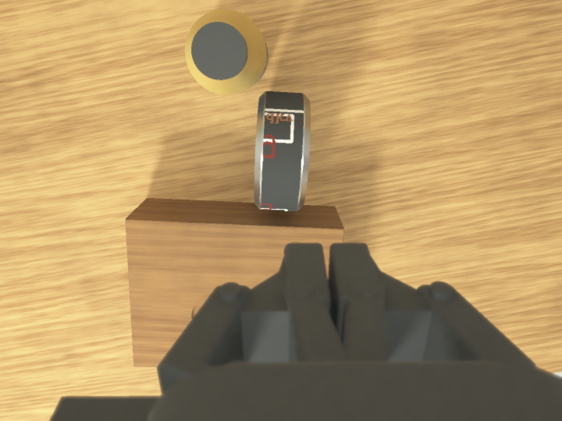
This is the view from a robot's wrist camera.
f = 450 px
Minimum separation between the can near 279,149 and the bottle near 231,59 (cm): 0.9 centimetres
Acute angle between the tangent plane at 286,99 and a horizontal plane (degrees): 67 deg
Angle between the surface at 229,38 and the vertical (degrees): 90 deg
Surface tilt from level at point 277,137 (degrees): 22 deg
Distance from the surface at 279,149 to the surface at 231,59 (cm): 6.5 centimetres
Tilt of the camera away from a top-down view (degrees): 18 deg
